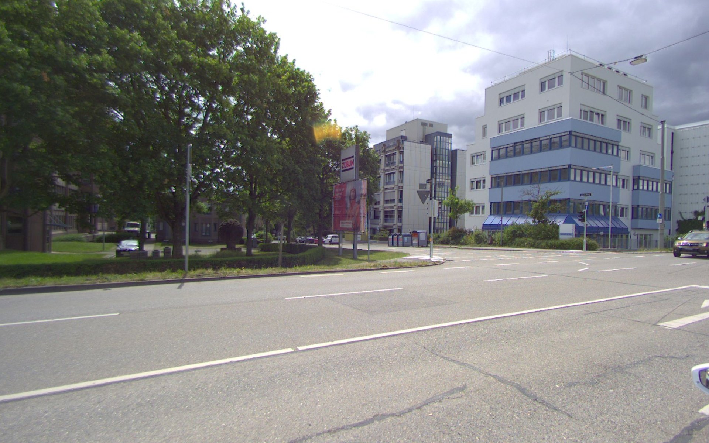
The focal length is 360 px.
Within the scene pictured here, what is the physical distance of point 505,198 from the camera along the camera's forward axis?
48444mm

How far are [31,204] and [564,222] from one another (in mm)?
36413

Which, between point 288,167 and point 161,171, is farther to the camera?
point 288,167

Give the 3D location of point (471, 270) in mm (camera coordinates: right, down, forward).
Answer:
(3991, 1536, 12685)

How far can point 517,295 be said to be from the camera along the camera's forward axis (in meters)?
7.79

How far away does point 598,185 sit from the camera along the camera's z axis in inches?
1727

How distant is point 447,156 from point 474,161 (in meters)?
18.6

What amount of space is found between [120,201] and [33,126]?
12.6 ft

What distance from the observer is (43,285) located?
27.1 ft

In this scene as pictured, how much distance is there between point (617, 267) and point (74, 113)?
860 inches

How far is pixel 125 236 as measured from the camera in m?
45.5

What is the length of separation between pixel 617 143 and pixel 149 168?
54513 mm

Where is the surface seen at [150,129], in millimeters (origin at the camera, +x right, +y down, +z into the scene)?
(-9019, -3975, 15880)

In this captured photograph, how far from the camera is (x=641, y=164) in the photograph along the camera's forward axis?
48718 millimetres

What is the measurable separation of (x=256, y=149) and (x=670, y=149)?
7592cm

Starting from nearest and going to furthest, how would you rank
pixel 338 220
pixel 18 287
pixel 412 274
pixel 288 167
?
pixel 18 287 < pixel 412 274 < pixel 288 167 < pixel 338 220

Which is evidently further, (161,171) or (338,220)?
(338,220)

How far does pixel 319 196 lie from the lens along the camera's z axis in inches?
1123

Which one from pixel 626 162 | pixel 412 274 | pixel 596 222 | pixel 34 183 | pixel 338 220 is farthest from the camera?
pixel 626 162

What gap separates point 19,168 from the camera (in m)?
12.8

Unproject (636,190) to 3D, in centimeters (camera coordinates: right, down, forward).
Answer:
(3700, -427, 4817)

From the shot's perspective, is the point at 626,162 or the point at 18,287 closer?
the point at 18,287

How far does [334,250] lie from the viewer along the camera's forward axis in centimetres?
2626
